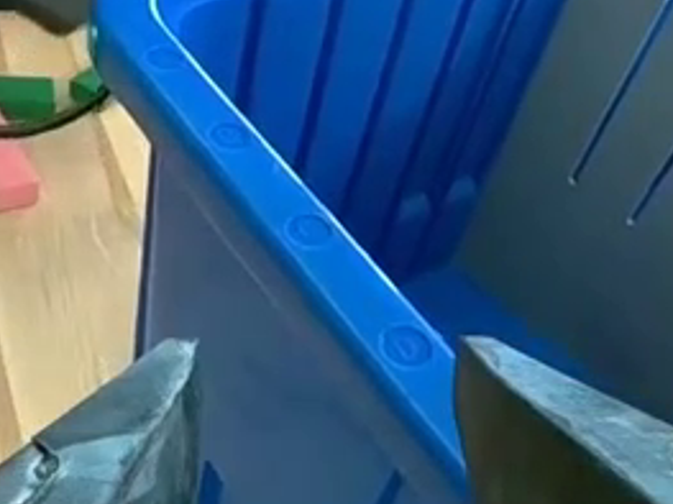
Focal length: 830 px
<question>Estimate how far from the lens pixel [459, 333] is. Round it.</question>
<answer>Close to 0.44 metres.</answer>
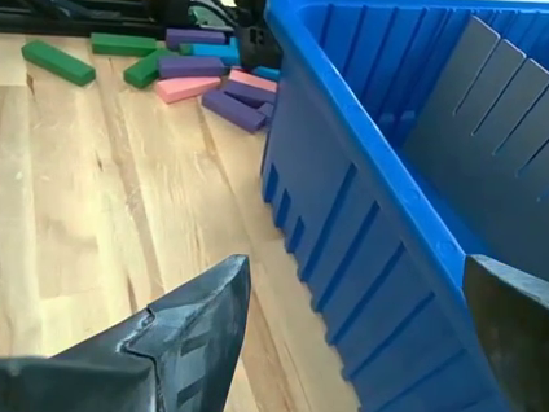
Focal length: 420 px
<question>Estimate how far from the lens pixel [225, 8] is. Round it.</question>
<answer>Close to 0.59 metres.</answer>
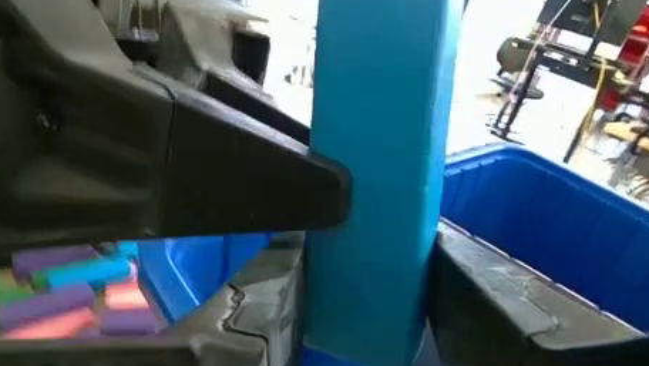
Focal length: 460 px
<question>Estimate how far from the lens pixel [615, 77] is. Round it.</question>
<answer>Close to 2.87 metres.</answer>
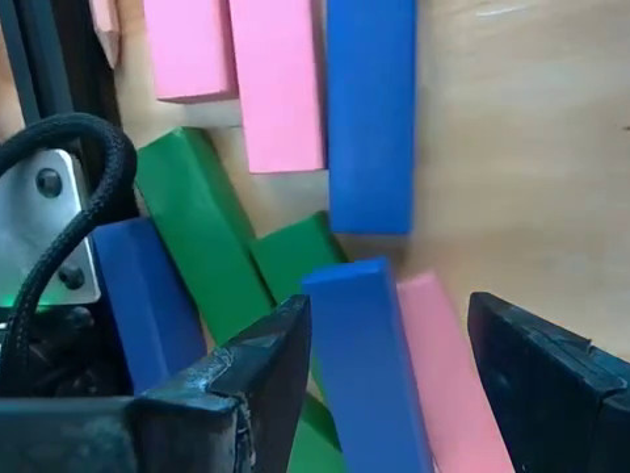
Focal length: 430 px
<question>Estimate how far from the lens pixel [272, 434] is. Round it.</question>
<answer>Close to 0.07 metres.</answer>
